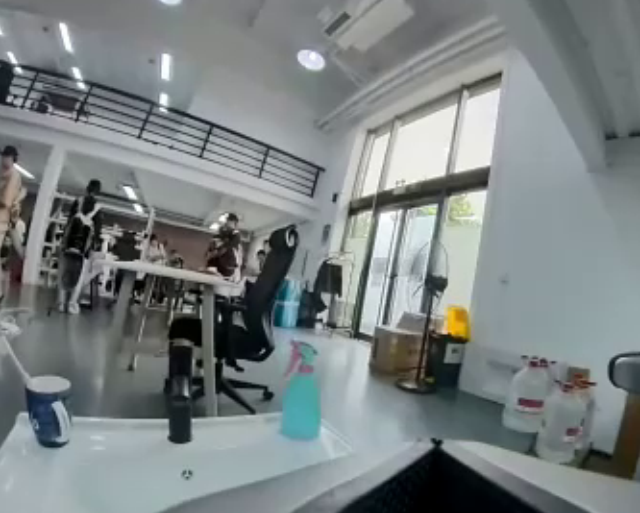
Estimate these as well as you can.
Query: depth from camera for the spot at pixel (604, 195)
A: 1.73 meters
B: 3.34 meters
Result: A
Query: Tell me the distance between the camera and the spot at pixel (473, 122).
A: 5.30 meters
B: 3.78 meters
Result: B
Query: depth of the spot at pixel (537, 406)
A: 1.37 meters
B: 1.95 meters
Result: A
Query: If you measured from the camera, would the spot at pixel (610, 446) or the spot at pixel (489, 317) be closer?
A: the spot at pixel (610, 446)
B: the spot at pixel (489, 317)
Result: A
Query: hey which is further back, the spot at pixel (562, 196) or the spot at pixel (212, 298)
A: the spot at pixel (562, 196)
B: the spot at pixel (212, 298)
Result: A
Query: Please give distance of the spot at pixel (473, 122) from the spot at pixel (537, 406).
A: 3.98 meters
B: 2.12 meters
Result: A
